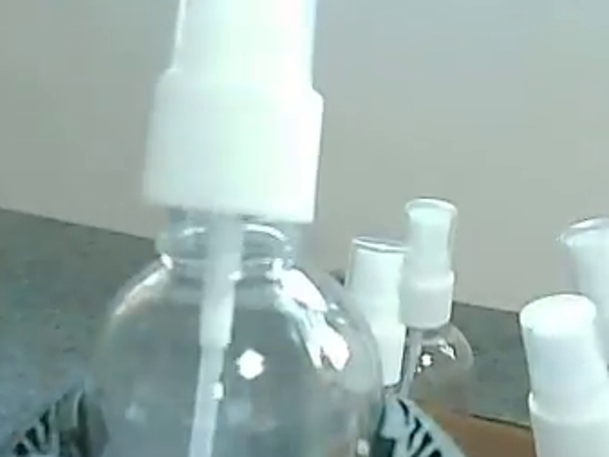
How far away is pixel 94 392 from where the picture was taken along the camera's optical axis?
0.364 feet

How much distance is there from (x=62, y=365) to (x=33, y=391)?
0.086ft

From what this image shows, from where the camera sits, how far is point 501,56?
1.476ft

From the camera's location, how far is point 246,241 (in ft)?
0.35

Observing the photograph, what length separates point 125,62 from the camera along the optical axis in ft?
1.86

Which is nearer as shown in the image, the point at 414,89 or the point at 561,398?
the point at 561,398

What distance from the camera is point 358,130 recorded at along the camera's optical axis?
19.76 inches

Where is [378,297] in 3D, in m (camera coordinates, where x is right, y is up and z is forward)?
(0.021, -0.020, 0.232)

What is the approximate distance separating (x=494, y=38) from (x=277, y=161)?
37.7 cm

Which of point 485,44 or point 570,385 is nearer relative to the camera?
point 570,385

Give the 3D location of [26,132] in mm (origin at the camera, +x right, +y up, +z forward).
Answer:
(-219, 75, 633)

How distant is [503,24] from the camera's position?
444 mm

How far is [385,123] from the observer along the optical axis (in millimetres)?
492

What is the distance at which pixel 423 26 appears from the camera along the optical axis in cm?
46.4

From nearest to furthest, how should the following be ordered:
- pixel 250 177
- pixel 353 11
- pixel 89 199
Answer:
pixel 250 177 < pixel 353 11 < pixel 89 199

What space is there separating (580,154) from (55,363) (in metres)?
0.31

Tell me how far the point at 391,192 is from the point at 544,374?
1.034ft
